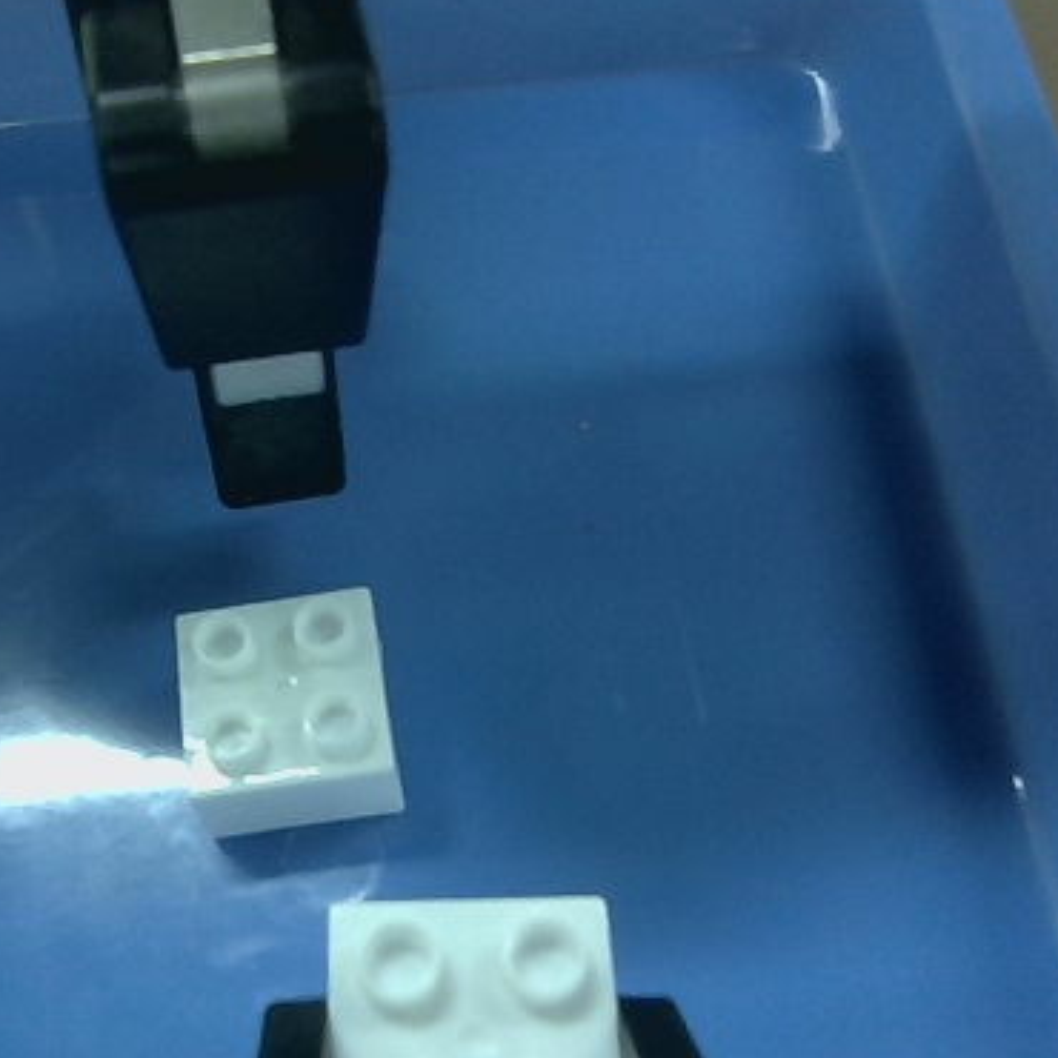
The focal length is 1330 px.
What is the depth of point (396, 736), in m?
0.224
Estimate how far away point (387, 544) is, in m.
0.241
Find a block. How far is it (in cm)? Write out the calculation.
Position in the image: (287, 719)
Edge pixels: (267, 601), (301, 824)
Apparent size = sqrt((301 - 267)**2 + (824 - 601)**2) = 226 px
Physical size ~ 3.6 cm
Depth = focal length * physical size / apparent size = 1330 * 3.6 / 226 = 21.2 cm
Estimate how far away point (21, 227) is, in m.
0.287
